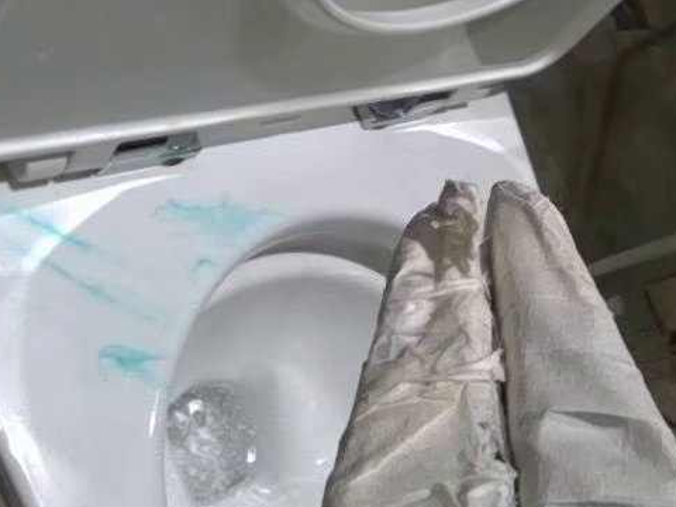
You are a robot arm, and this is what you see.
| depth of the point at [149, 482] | 17 inches |
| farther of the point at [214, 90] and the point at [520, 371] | the point at [214, 90] |
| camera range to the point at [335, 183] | 21 inches |
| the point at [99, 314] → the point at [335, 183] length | 7 inches |
